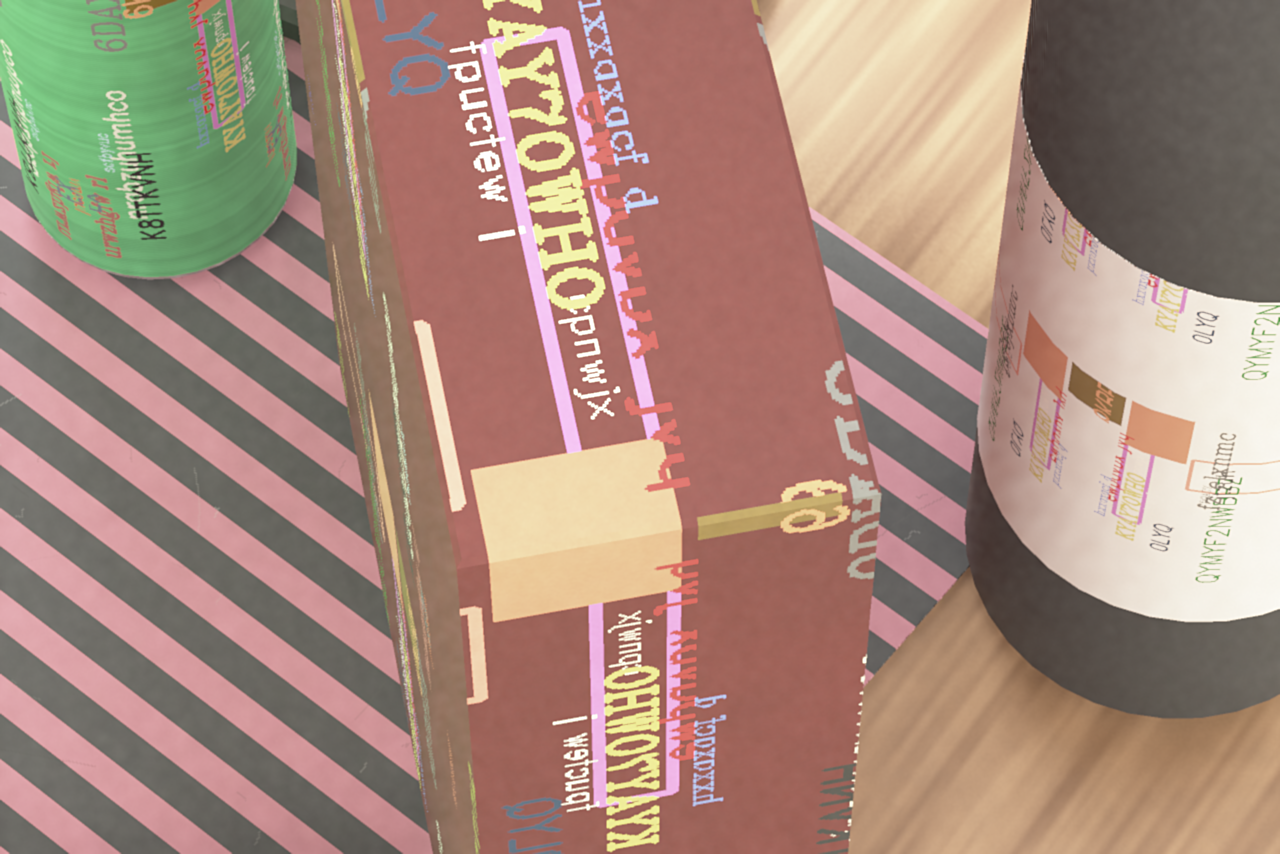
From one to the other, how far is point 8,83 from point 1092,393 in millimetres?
219

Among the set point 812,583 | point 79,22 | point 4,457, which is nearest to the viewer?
point 812,583

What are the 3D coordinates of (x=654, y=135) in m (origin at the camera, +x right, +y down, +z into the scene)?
(0.002, -0.037, 0.581)

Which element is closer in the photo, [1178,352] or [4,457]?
[1178,352]

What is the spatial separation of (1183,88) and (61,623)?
27.1 centimetres

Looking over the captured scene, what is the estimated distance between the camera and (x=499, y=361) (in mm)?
565

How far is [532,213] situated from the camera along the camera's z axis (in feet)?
1.887

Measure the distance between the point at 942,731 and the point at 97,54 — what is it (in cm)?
19.6

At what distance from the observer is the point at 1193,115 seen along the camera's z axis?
0.675 m

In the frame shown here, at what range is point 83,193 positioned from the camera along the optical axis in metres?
0.858

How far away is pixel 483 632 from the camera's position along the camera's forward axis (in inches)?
22.37

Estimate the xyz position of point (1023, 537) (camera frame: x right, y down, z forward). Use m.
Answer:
(0.068, 0.019, 0.811)

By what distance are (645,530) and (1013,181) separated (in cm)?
20.5

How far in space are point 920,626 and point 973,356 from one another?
58 millimetres

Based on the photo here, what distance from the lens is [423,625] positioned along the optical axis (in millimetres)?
685

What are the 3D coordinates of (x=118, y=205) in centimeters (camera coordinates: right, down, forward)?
(-9.7, -4.1, 85.8)

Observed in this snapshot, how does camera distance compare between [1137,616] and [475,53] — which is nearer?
[475,53]

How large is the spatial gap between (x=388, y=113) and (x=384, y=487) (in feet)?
0.567

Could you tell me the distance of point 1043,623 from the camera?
82.9cm

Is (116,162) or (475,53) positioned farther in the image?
(116,162)

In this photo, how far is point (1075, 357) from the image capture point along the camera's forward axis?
748 mm

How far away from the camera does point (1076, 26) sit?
68.5cm

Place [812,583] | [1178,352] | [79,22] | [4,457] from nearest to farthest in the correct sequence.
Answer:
[812,583] → [1178,352] → [79,22] → [4,457]
